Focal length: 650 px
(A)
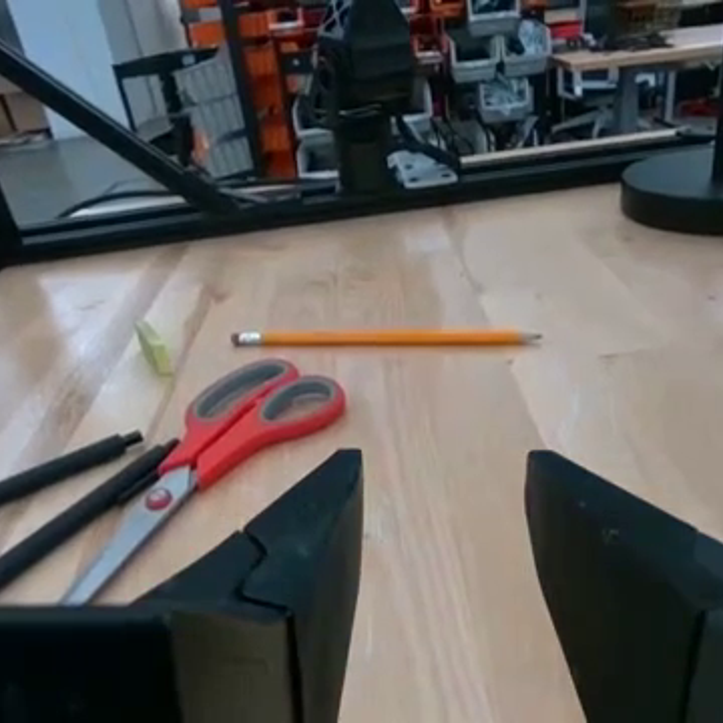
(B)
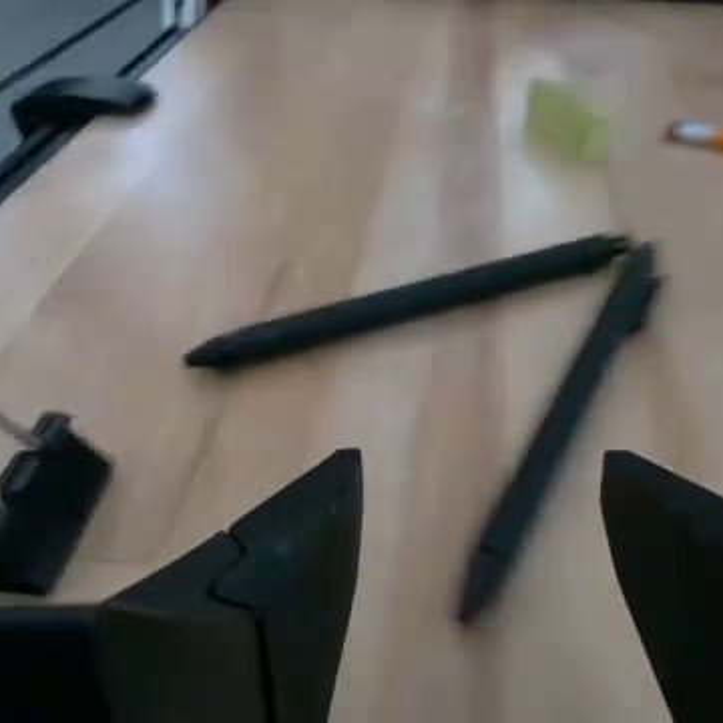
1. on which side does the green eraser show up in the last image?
right
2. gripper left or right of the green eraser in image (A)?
right
